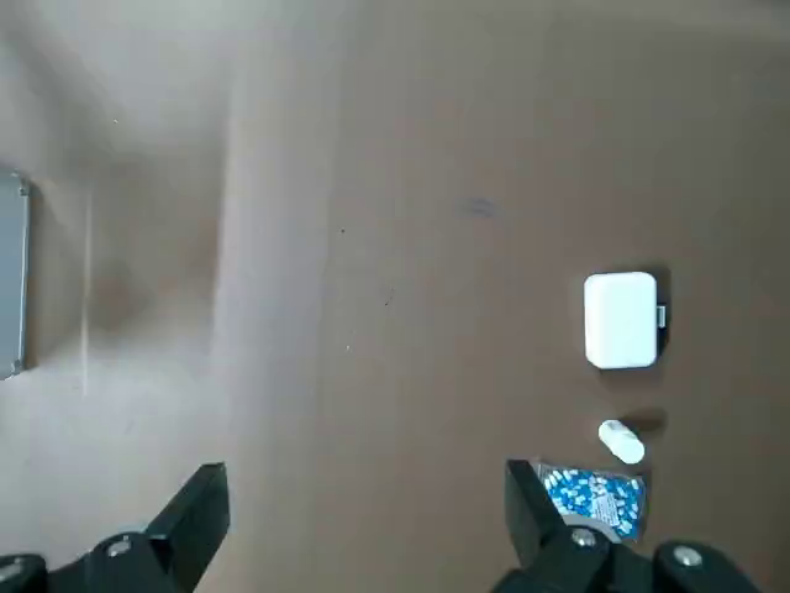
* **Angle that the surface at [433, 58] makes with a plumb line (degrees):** 90
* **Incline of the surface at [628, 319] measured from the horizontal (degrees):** 1
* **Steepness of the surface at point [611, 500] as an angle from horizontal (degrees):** 6
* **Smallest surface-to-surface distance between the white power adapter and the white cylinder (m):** 0.073
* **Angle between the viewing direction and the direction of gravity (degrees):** 7
